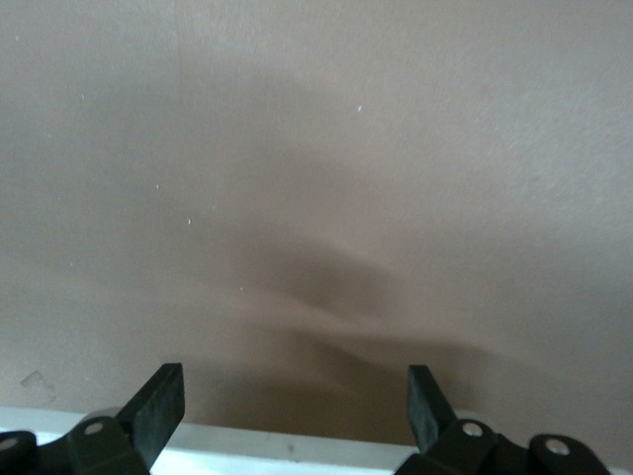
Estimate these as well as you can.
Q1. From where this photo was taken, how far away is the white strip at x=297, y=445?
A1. 6.1 inches

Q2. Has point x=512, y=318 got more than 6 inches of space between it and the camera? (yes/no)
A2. yes

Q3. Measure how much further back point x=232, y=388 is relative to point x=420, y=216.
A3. 1.9 inches

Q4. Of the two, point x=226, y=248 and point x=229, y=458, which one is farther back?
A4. point x=226, y=248

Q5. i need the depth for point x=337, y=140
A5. 7.5 inches

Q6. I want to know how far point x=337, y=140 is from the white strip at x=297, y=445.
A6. 5.5 inches

